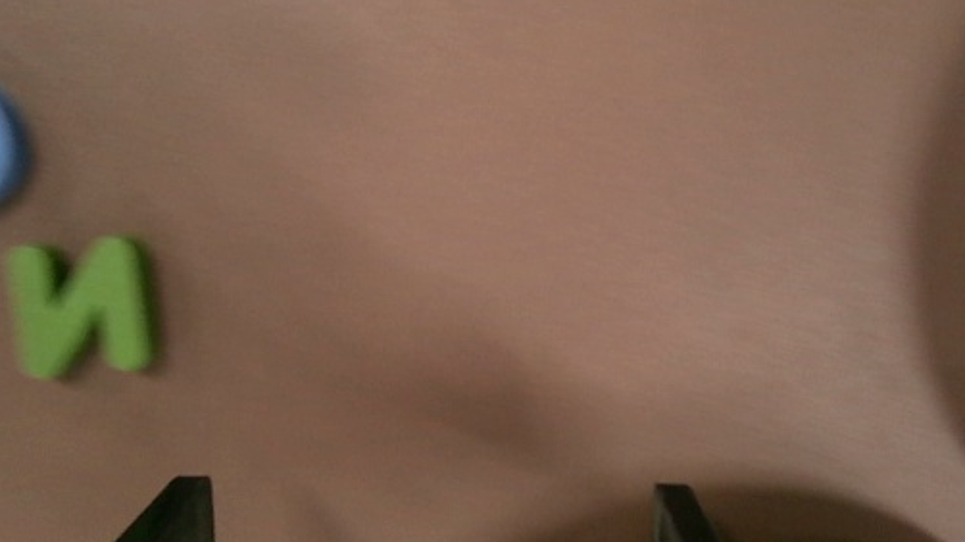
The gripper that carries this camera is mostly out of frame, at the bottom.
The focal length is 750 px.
the small green letter distance to camera - 17.6 centimeters
the small green letter sideways distance from gripper - left 8.8 centimeters
the small green letter vertical misalignment, end effector frame - up 4.4 centimeters
